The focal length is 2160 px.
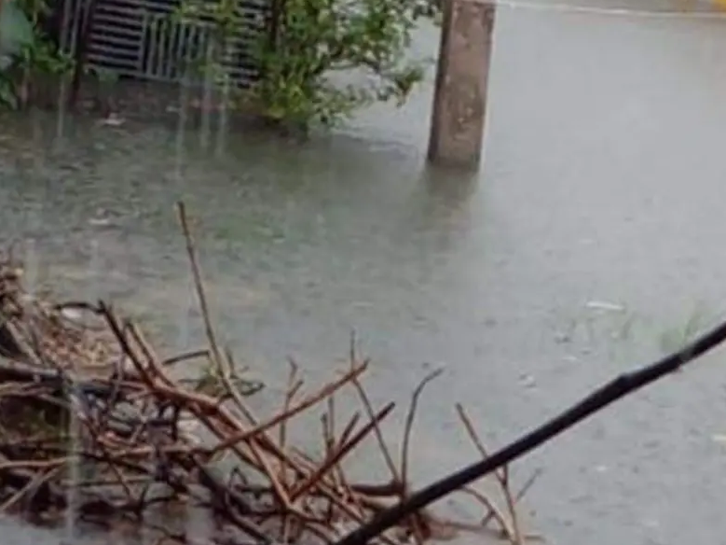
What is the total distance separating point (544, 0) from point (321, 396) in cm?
1842

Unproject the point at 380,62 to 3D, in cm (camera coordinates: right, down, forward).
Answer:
(10, -116, 1191)

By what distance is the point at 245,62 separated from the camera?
39.8 ft

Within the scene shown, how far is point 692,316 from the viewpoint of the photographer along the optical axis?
8.67 metres

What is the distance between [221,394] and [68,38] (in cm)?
721

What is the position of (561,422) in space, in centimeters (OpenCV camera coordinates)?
(30, 23, 329)

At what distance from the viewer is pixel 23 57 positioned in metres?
11.9

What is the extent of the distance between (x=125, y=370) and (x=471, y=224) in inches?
175

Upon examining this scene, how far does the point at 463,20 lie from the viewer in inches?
446

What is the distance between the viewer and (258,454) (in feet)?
17.0

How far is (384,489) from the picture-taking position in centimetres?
535

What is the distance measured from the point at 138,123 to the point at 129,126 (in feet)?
0.38

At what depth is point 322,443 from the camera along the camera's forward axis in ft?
20.2

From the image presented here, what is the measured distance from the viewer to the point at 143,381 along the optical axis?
5378 mm

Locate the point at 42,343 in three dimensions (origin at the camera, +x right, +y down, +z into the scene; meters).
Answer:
(-0.88, 0.20, 6.04)

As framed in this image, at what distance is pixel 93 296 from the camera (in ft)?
25.4

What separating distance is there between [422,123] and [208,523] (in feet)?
26.1

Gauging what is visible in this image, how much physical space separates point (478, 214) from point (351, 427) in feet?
16.7
